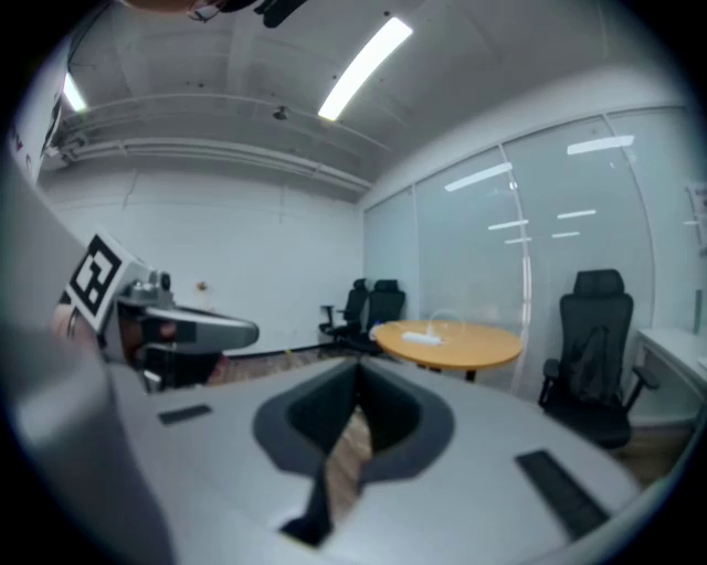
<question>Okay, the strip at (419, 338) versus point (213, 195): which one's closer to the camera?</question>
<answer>the strip at (419, 338)</answer>
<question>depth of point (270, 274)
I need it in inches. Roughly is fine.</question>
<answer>85 inches</answer>
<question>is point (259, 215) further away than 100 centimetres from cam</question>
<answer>yes</answer>
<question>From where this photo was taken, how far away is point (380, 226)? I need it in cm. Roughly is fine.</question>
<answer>241 centimetres</answer>
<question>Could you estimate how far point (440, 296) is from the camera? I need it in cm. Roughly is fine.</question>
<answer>161 centimetres</answer>
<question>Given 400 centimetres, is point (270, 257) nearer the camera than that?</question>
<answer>yes</answer>
